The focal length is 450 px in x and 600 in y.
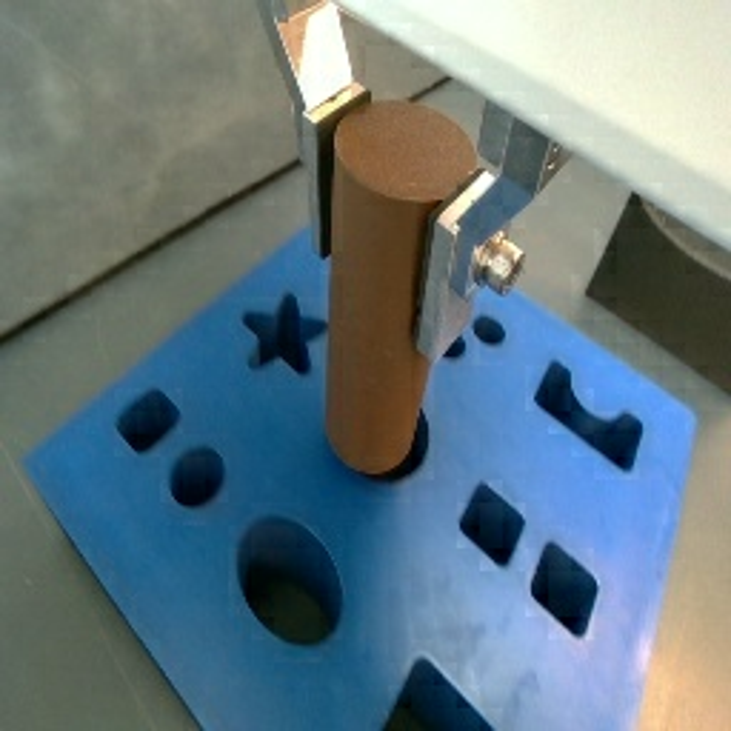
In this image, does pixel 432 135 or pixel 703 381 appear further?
pixel 703 381

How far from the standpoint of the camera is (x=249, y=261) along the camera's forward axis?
34.0 centimetres

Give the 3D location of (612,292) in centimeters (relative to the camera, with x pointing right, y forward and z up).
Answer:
(19.9, 34.6, 4.5)

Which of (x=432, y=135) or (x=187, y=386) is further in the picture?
(x=187, y=386)

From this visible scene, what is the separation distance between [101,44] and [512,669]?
374 mm

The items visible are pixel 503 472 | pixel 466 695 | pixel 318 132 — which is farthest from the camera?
pixel 503 472

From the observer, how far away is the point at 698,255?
0.305 m

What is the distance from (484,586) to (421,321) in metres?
0.090

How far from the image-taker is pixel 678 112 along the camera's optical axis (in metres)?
0.062

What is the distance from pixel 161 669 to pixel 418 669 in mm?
91

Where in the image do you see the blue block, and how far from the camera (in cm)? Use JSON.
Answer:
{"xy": [643, 529], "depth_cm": 19.6}

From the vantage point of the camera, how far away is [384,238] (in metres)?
0.122

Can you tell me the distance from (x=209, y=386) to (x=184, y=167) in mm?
194

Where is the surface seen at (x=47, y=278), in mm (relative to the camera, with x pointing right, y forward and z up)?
(-202, 289, 44)

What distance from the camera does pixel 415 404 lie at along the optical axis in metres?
0.169

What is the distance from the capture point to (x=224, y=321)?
23.6 centimetres

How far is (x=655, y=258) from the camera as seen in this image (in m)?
0.316

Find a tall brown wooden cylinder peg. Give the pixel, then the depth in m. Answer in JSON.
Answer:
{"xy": [392, 286], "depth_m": 0.131}

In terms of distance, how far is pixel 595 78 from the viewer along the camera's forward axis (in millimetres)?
67
